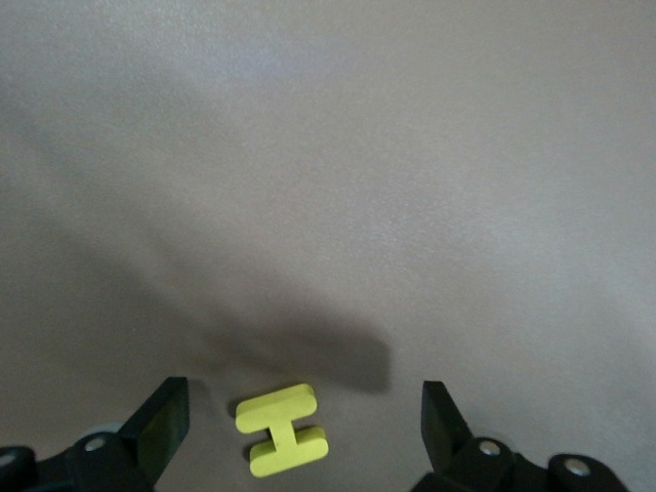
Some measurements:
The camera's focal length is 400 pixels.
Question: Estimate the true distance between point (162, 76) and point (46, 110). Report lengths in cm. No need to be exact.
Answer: 4 cm

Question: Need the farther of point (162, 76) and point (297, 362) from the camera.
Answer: point (297, 362)

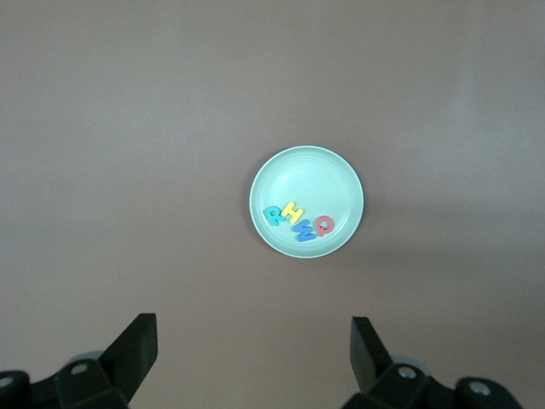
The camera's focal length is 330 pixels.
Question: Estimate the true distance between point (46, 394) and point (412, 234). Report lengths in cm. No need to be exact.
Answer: 61 cm

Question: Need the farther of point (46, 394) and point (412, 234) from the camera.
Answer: point (412, 234)

